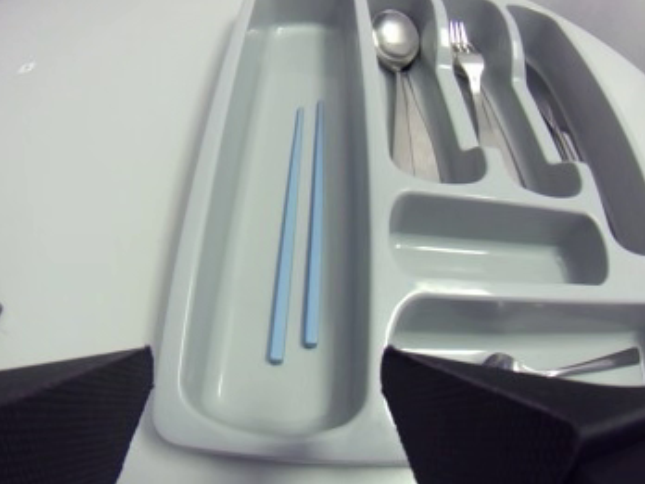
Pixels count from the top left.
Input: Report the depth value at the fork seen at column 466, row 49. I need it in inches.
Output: about 12.4 inches
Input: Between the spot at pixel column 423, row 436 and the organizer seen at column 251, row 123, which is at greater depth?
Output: the organizer seen at column 251, row 123
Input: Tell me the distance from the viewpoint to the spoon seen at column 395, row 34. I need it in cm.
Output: about 31.6 centimeters
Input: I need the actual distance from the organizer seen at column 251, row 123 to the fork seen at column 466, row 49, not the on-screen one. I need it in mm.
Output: about 195 millimeters
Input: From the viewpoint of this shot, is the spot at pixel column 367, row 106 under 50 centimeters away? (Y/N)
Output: Y
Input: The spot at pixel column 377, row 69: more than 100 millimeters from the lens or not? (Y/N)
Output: Y
